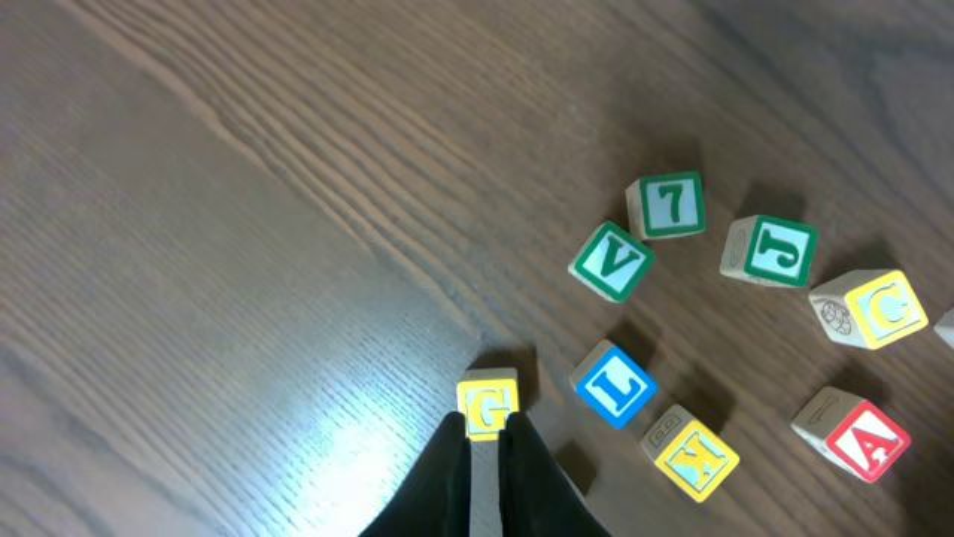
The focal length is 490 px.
Along the approach axis only, how far from the fingertips to the yellow block near (886,311)?
A) 14 inches
B) 8 inches
C) 5 inches
Answer: C
How far in front of the tool tip does the yellow-faced cube near (488,400) sit along the tool axis, ignoring sideways offset?
A) 2 inches
B) 5 inches
Answer: B
From the wrist camera view, is the yellow block near (886,311) on the gripper's left side?
A) No
B) Yes
Answer: A
Is the yellow-faced cube near (488,400) within 2 inches of the gripper's line of approach?
A) Yes
B) No
Answer: B
